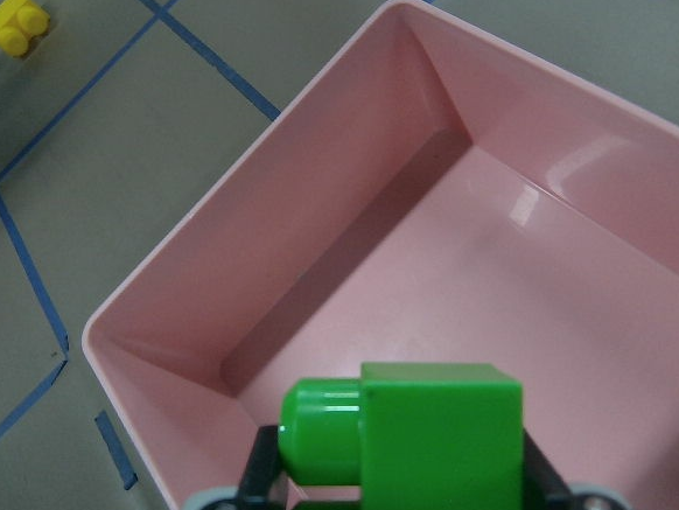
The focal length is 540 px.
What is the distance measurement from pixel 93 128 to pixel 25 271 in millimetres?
144

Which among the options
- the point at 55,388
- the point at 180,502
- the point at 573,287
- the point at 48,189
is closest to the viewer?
the point at 180,502

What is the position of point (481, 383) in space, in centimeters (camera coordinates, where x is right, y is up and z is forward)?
(3.0, -2.8, 11.6)

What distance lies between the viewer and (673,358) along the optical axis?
0.26 meters

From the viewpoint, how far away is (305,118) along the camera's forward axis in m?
0.29

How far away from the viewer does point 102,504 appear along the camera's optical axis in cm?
36.1

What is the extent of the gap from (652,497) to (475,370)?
183 millimetres

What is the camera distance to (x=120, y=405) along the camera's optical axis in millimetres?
252

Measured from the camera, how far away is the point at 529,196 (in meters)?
0.32

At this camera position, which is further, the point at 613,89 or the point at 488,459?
the point at 613,89

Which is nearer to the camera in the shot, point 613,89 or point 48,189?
point 613,89

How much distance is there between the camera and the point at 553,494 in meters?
0.11

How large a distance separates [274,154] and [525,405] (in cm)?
18.5

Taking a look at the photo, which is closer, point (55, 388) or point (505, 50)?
point (505, 50)

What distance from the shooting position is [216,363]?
1.159ft

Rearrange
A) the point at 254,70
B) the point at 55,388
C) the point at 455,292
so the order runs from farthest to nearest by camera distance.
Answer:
the point at 254,70
the point at 55,388
the point at 455,292

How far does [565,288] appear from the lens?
29.2 cm

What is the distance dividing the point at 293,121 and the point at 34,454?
0.32 m

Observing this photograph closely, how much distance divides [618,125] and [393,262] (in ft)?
0.52

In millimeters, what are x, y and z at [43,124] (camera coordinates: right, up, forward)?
(-297, 131, 551)

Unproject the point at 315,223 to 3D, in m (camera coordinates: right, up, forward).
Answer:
(-0.015, 0.020, 0.338)

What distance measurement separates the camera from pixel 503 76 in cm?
25.3

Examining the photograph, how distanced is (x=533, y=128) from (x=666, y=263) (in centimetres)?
9.6
